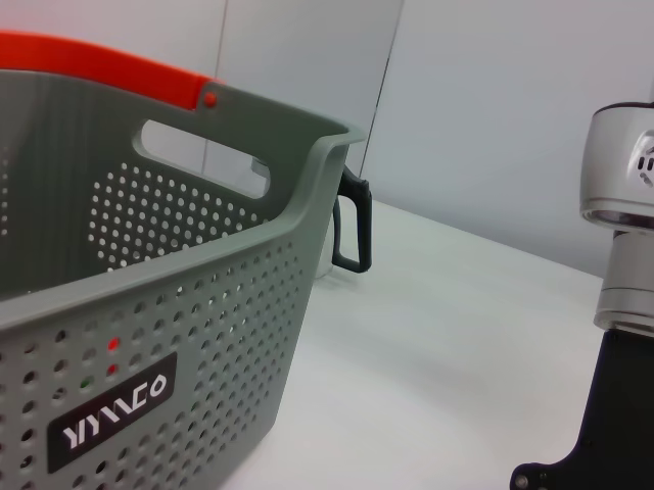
> In three-dimensional space, how far apart are the spot at (80, 322) and the bin at (205, 307) (millimeters)?
~64 millimetres.
> distance the spot at (541, 263) and the spot at (227, 211)
(in millimeters)
~567 millimetres.
> Tell me the distance from the camera to the bin at (205, 307). (in millimeters)
~248 millimetres.
> So how far away from us is the spot at (184, 323) in this picture (millimeters)?
~238 millimetres.
> Give me the depth of the spot at (333, 93). (in millimeters)
~838 millimetres.
> How much distance separates the camera from the spot at (227, 211) (millimeters)?
~409 millimetres.
> does the spot at (103, 430) sit closer to the lens than the spot at (541, 263) does
Yes.
> The spot at (80, 322) is it farther from camera than the spot at (499, 144)?
No.
